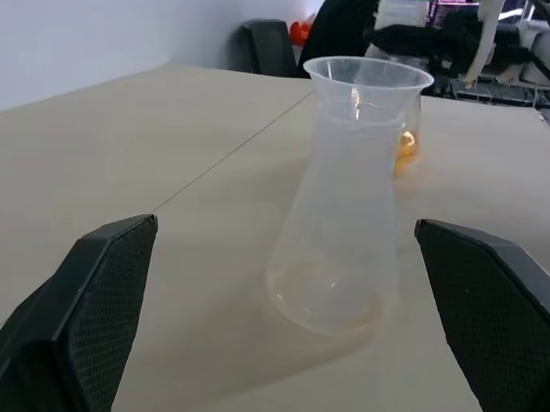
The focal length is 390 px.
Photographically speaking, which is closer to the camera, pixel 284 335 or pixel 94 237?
pixel 94 237

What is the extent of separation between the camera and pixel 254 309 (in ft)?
0.78

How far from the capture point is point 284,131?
1.795ft

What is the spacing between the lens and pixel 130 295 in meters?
0.08

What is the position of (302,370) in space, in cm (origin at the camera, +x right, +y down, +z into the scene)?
(1.5, 8.8, 20.3)

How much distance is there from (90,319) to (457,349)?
7.3 centimetres

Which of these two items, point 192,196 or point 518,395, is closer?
point 518,395

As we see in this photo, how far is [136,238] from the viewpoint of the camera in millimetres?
83

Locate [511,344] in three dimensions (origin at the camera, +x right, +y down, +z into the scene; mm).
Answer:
(41, 24, 67)

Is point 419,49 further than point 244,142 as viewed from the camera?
No

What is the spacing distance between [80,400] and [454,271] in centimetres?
7.6

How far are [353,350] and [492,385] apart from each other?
15.4 centimetres

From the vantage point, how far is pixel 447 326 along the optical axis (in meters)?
0.09

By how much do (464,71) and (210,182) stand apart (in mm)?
249

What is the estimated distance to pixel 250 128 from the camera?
0.55 meters

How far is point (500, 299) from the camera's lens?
0.229 ft

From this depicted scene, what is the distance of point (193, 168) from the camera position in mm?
418
